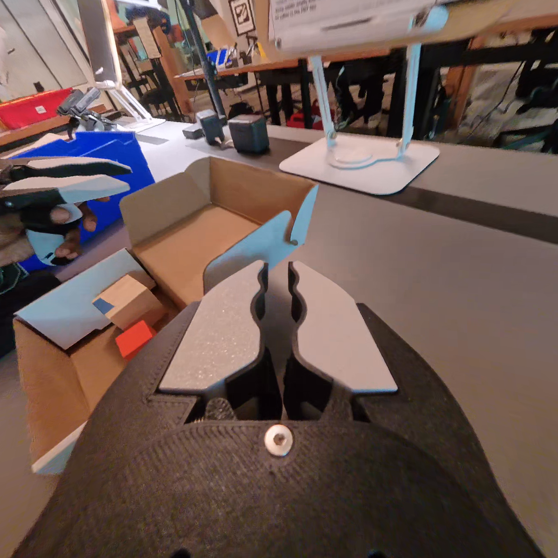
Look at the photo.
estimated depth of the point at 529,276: 20.0 cm
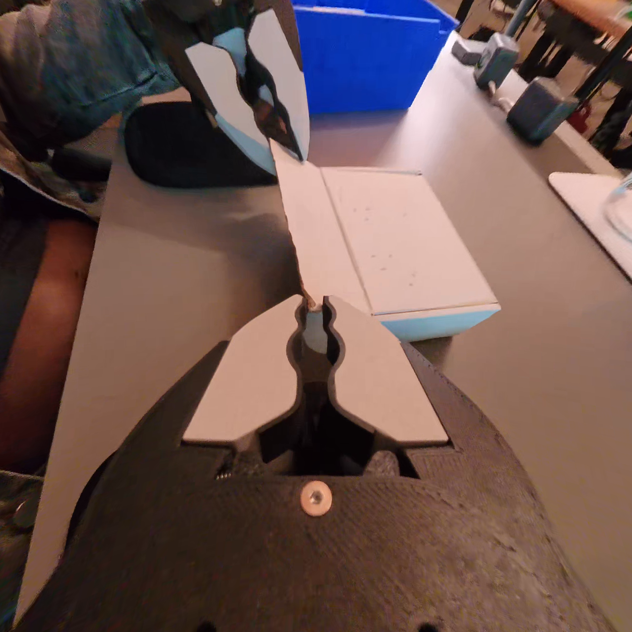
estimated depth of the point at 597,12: 124.7 cm
